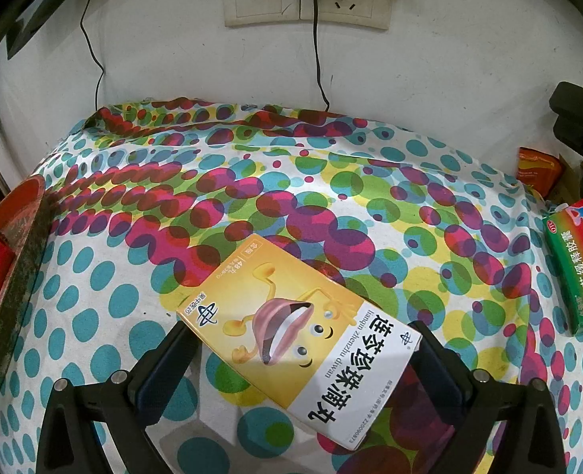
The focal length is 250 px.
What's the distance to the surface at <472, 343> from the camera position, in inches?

3.8 in

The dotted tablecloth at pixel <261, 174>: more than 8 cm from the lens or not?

yep

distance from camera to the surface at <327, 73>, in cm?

21.7 cm

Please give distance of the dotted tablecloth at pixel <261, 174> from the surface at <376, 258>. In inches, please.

4.2 in

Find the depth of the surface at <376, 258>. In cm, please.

13.7 cm

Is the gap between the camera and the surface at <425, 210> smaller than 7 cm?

nope

